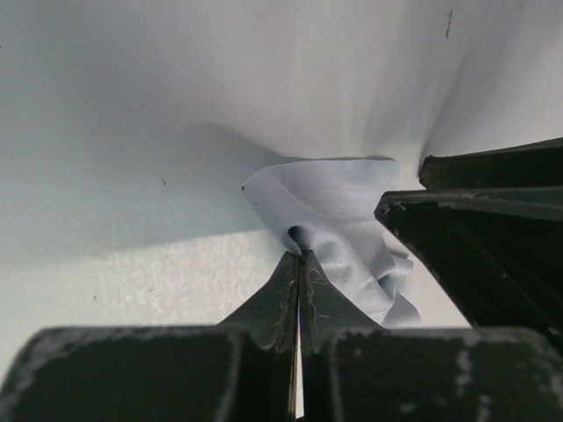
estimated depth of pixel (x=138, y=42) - 11.1 cm
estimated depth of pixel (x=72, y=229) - 12.9 cm
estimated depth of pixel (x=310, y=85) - 13.8 cm
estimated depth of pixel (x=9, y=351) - 14.1 cm
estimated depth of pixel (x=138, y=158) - 12.6 cm
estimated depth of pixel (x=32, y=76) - 10.5 cm
